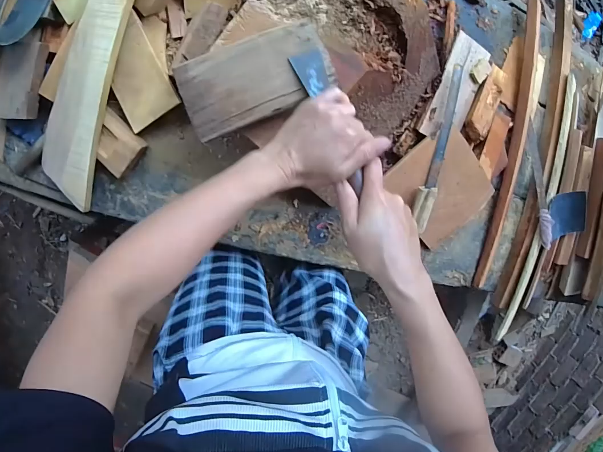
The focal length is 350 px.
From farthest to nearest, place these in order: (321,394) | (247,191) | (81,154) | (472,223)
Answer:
1. (472,223)
2. (81,154)
3. (247,191)
4. (321,394)

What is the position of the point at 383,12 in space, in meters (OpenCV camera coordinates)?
(0.118, -0.300, 0.420)

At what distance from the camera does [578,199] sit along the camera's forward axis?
0.610 m

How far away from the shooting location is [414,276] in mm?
330

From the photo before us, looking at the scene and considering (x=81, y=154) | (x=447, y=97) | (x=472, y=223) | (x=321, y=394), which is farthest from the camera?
(x=472, y=223)

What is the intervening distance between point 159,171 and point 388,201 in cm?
41.9

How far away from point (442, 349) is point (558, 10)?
83.7 centimetres

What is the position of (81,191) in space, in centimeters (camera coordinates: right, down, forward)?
(-37.5, -5.2, 51.1)

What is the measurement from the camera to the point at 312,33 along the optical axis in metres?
0.373

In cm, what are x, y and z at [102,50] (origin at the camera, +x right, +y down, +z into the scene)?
(-31.1, -26.6, 42.9)

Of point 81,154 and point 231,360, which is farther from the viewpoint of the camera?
point 81,154

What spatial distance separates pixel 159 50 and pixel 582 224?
0.952 meters

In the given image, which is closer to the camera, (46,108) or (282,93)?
(282,93)

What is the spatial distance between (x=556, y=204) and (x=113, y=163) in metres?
0.881

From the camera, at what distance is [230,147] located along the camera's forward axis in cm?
59.0

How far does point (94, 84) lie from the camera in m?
0.447

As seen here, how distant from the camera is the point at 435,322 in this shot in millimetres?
322

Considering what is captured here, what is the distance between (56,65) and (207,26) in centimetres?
27.4

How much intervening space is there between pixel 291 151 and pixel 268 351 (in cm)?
23.3

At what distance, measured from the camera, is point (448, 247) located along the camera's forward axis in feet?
2.253

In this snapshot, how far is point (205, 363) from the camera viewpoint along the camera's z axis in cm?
38.3

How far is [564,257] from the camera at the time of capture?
0.683m
